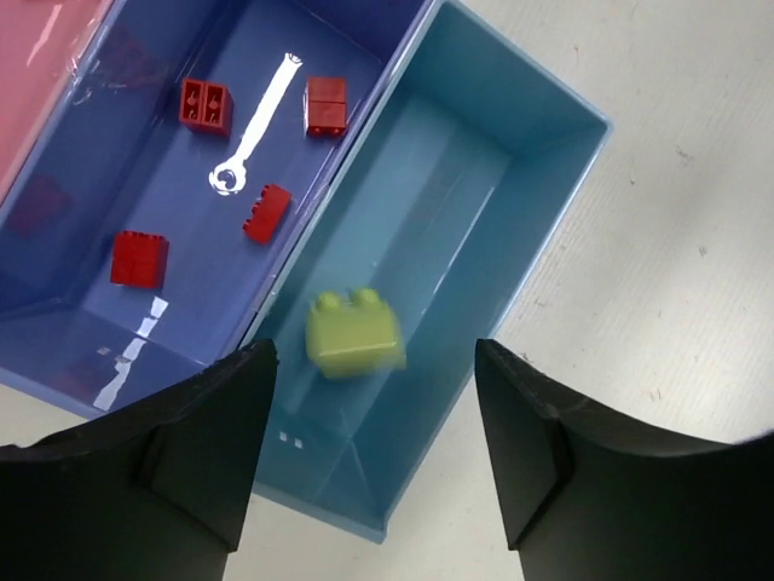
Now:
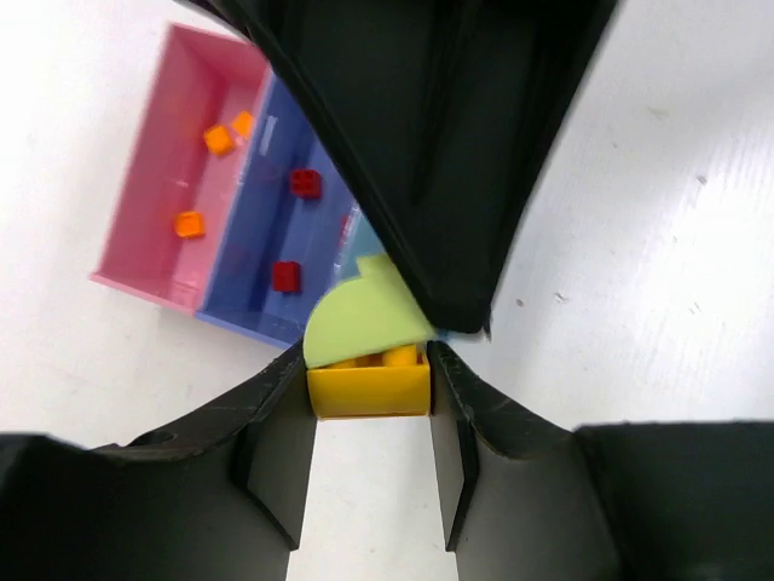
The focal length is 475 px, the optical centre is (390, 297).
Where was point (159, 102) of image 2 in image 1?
out of view
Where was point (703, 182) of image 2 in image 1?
[702, 253]
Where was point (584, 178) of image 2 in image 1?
[590, 214]
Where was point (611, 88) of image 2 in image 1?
[646, 108]
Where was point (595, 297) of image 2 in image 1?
[564, 364]
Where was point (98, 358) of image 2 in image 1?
out of view
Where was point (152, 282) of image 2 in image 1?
out of view
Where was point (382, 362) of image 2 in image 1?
moved
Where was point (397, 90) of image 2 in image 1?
moved
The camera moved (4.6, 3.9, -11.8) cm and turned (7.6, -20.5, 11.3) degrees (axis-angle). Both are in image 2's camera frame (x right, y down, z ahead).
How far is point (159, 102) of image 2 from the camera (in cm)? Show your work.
In image 1: out of view, so can't triangulate
Estimated depth ≈ 29.5 cm
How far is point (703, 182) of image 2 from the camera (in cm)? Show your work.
In image 1: (702, 253)
Lens distortion: small
With the camera's turn undone = (702, 253) rotated by (-7.6, 20.5, -11.3) degrees = (1011, 207)
Disparity in x = 1011 - 703 = 308 px
Pixels from centre = 1011 - 390 = 621 px
Depth = (focal length × move right - pixels from centre × move ahead) / disparity = (475 × 4.6 - 621 × (-11.8)) / 308 = (2185 - (-7327.8)) / 308 = 9512.8 / 308 = 30.9 cm
